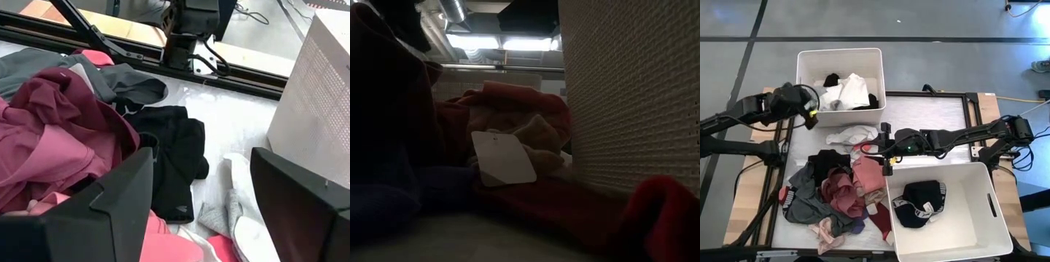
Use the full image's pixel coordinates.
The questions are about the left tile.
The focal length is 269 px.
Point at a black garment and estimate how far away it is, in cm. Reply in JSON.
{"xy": [176, 150], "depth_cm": 35.1}
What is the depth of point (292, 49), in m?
2.59
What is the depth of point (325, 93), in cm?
28.7
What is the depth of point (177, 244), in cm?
21.8
